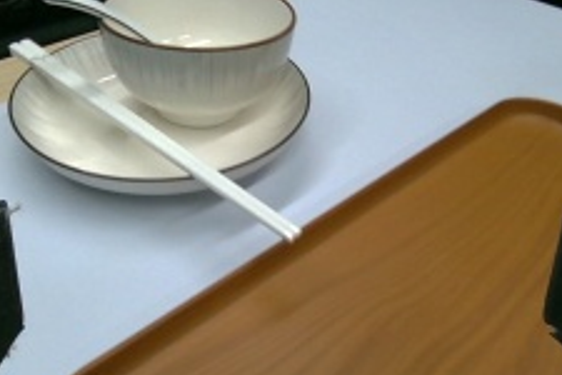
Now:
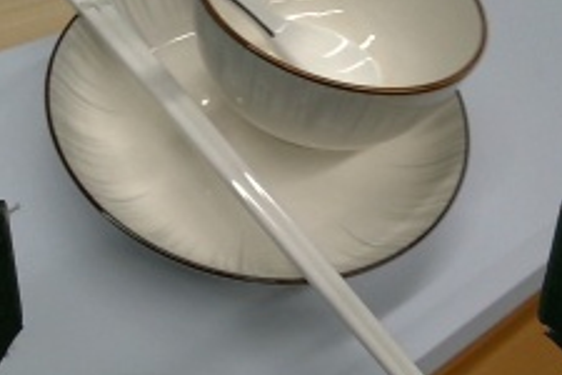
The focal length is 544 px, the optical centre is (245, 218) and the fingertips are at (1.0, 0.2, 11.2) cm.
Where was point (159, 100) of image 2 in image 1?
[87, 98]
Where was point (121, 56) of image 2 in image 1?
[59, 80]
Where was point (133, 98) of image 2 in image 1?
[74, 112]
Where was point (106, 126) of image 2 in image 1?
[57, 133]
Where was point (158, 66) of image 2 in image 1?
[85, 82]
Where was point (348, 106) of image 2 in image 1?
[200, 66]
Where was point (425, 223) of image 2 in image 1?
[285, 135]
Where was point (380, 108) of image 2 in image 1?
[222, 64]
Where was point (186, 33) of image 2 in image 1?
[111, 75]
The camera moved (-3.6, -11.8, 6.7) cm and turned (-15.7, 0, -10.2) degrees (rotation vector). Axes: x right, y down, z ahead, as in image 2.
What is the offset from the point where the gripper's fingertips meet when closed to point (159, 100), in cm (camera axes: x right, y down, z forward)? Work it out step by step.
In image 1: (87, 98)
Lens distortion: small
Corrected for the turn = (87, 98) rotated by (15.7, 0, 10.2) degrees = (110, -103)
Parallax in y = -103 - 100 = -203 px
Pixels from centre = -103 - 218 = -321 px
Depth = (focal length * move down - pixels from centre * move ahead) / parallax = (544 * (-11.8) - (-321) * 6.7) / (-203) = (-6419.2 - (-2150.7)) / (-203) = -4268.5 / (-203) = 21.0 cm
Right of the camera = (x - centre x) * depth / focal length = (159 - 245) * 21.0 / 544 = -3.3 cm
Down from the camera = (y - centre y) * depth / focal length = (100 - 218) * 21.0 / 544 = -4.6 cm
Offset = (right, down, depth) - fingertips = (-3.3, -4.6, 21.0) - (1.0, 0.2, 11.2) = (-4.3, -4.8, 9.8) cm
Is that point where the fingertips would close? no
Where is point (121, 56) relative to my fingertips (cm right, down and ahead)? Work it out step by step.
In image 1: (59, 80)
Lens distortion: small
Corrected for the turn = (59, 80) rotated by (15.7, 0, 10.2) degrees = (80, -131)
Parallax in y = -131 - 56 = -187 px
Pixels from centre = -131 - 218 = -349 px
Depth = (focal length * move down - pixels from centre * move ahead) / parallax = (544 * (-11.8) - (-349) * 6.7) / (-187) = (-6419.2 - (-2338.3)) / (-187) = -4080.9 / (-187) = 21.8 cm
Right of the camera = (x - centre x) * depth / focal length = (121 - 245) * 21.8 / 544 = -5.0 cm
Down from the camera = (y - centre y) * depth / focal length = (56 - 218) * 21.8 / 544 = -6.5 cm
Offset = (right, down, depth) - fingertips = (-5.0, -6.5, 21.8) - (1.0, 0.2, 11.2) = (-6.0, -6.7, 10.6) cm
Is that point where the fingertips would close? no
